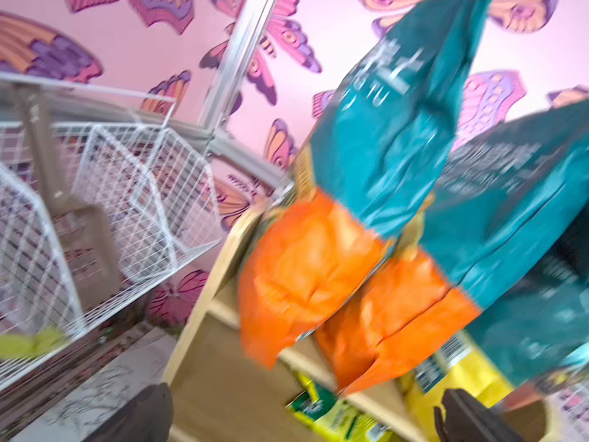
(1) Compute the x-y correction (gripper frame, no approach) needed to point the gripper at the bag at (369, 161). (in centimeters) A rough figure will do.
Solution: 4 centimeters right, then 4 centimeters up
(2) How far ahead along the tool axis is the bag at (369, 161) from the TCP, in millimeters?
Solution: 145 millimeters
